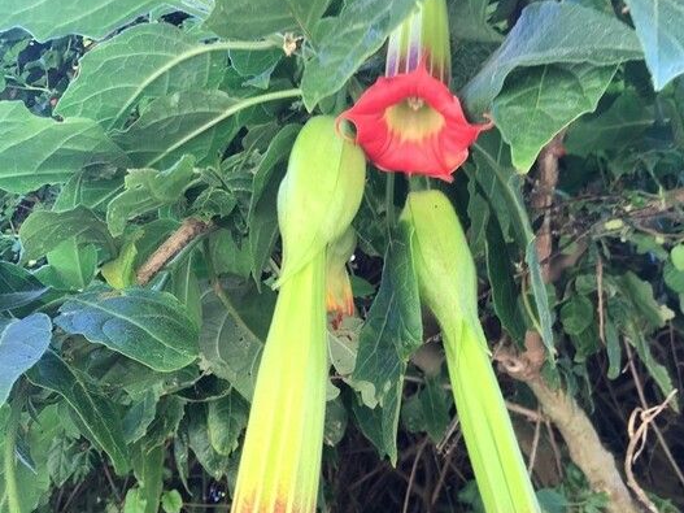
Check whether the distance from the camera to the large green leaf @ (388, 344) is below 0.3 m. Write 1 for yes and 0 for no.
0
What's the distance from my viewpoint to the green calyx @ (318, 192) in m? Number only.
0.518
In three-dimensional space, how far apart are the red trumpet flower @ (413, 125) and the large green leaf @ (388, 344) in m? Number only.
0.099
What is the true 3D distance from the green calyx @ (318, 192) to the spot at (77, 173) in m? Number only.
0.150
Looking at this photo, is the red trumpet flower @ (413, 125) or the spot at (236, 298) farther from where the picture was taken?
spot at (236, 298)
Can you tell how far the green flower tube @ (287, 409) is from the camera in m? Number only.
0.488
Judging by depth only, is the spot at (256, 509) nearer to the viewer than the spot at (471, 22)? Write 1 for yes and 0 for no.
1
